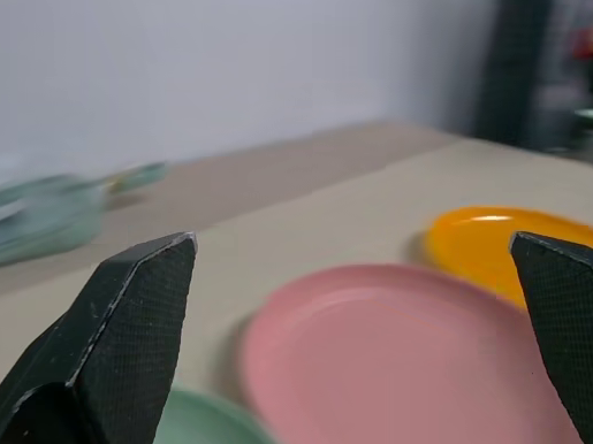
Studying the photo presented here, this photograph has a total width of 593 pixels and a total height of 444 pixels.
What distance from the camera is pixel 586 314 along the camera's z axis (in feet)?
0.239

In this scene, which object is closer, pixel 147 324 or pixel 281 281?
pixel 147 324

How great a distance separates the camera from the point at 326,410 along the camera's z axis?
24.0 centimetres

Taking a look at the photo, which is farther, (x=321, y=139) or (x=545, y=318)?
(x=321, y=139)

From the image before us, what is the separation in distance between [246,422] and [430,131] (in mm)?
743

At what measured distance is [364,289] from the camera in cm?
33.7

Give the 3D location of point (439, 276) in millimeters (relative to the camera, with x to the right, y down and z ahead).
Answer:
(107, 41, 336)

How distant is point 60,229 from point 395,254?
30.4 cm

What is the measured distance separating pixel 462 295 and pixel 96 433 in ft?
0.997

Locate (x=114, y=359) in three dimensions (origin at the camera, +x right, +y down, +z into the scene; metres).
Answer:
(-0.026, 0.019, 0.065)

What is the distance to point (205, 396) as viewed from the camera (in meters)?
0.226

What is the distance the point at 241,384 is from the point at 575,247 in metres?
0.211

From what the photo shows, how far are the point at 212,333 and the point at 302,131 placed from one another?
543 mm

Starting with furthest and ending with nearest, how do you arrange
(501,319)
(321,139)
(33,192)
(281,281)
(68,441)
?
1. (321,139)
2. (33,192)
3. (281,281)
4. (501,319)
5. (68,441)

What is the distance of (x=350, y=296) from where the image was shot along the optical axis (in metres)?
0.331

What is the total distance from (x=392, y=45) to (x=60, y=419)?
2.966ft

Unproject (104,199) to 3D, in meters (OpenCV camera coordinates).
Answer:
(-0.204, -0.024, 0.487)

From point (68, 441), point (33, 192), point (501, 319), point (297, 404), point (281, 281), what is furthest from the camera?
point (33, 192)

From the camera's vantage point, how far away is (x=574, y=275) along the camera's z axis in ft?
0.250

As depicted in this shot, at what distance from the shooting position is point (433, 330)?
304mm

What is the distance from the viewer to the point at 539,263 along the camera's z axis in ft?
0.290

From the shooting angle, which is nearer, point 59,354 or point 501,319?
point 59,354

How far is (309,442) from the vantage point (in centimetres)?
21.5
